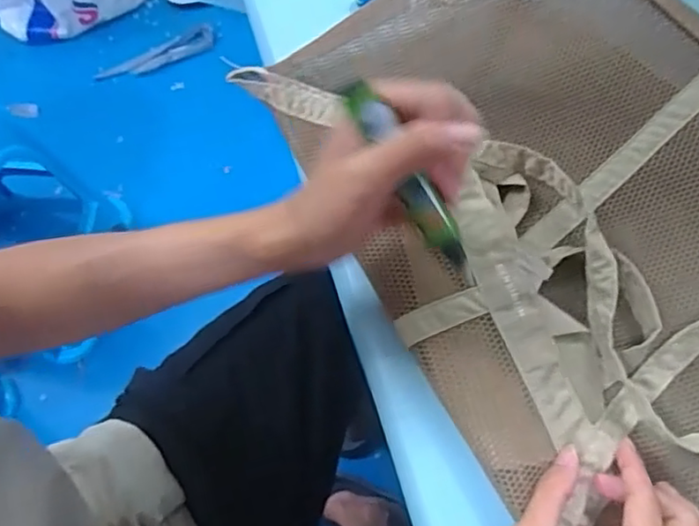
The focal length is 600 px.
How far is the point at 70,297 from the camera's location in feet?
1.28

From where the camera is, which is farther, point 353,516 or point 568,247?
point 353,516

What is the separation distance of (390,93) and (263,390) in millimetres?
382

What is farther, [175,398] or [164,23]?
[164,23]

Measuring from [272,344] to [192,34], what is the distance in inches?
48.05

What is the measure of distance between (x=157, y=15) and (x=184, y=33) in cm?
12.0

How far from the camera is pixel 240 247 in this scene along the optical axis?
1.152ft

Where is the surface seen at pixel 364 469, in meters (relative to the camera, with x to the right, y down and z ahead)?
(0.028, 0.382, 1.101)

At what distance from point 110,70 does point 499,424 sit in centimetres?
150.0

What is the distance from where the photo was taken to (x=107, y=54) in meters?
1.59

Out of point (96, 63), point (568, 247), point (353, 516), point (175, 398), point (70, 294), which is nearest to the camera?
point (70, 294)

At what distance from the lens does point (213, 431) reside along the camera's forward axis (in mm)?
600

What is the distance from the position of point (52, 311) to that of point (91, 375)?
0.90 meters

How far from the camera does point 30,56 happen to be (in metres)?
1.64

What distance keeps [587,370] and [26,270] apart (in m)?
0.37

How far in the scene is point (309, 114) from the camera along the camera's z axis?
459 millimetres

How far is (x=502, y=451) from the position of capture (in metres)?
0.36

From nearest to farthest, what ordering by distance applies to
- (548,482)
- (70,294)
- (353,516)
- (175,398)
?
(548,482) < (70,294) < (175,398) < (353,516)

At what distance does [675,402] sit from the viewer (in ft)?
1.26

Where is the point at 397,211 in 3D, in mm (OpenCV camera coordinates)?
(26, -28, 332)

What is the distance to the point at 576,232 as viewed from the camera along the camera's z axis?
1.429 feet

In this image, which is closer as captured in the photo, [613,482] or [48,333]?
[613,482]

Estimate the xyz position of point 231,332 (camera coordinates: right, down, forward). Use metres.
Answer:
(-0.119, 0.071, 0.611)
